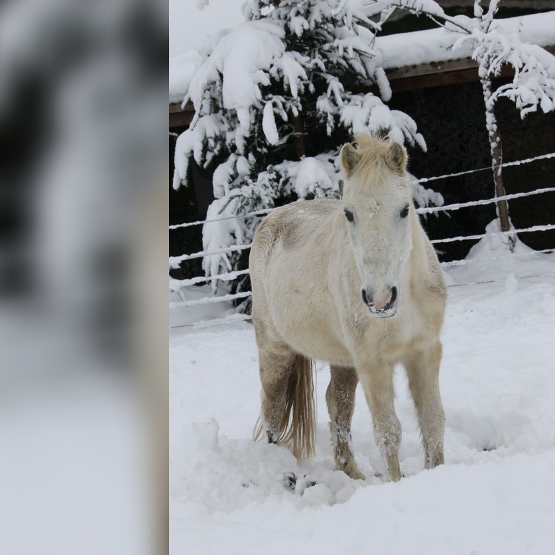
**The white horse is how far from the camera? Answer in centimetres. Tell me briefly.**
The white horse is at a depth of 329 cm.

